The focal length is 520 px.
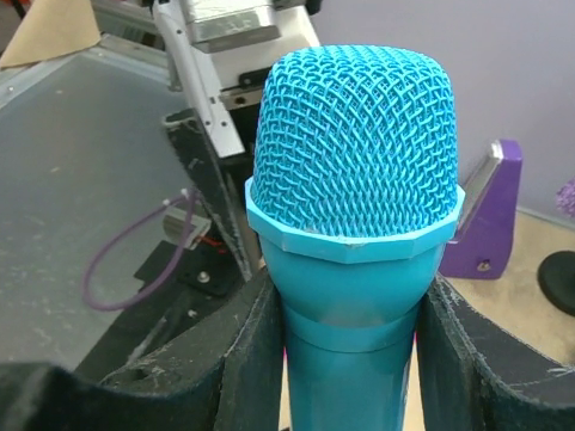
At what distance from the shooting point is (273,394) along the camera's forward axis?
0.354 ft

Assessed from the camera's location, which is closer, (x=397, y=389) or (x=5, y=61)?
(x=397, y=389)

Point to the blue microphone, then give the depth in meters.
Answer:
(355, 156), 0.096 meters

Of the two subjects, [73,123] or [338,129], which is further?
[73,123]

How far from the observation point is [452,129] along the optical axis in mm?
102

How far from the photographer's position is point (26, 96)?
919mm

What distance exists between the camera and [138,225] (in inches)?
28.86

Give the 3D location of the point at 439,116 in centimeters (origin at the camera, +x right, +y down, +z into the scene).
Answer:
(3.0, -1.9, 9.9)

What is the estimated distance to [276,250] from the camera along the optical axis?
108 mm

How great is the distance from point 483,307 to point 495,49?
0.354 m

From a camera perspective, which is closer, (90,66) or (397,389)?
(397,389)

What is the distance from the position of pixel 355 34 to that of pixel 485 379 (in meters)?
0.758

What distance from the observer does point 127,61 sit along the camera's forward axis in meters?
1.001

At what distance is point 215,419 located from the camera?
0.067 meters

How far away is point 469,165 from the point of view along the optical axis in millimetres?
827

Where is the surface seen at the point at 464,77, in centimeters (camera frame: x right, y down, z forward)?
(25.9, -20.3, 72.9)

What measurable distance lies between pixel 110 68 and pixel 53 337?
1.798 ft

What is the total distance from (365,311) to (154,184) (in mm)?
714
